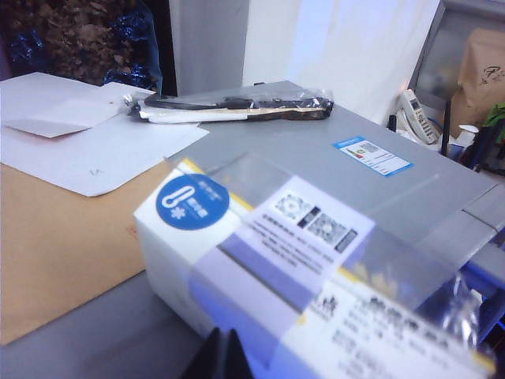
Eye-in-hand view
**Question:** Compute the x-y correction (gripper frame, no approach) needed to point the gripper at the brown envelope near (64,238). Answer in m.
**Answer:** 0.10m to the left, then 0.05m down

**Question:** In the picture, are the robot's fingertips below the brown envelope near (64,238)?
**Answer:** yes

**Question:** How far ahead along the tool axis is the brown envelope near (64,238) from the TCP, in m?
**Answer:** roughly 0.10m

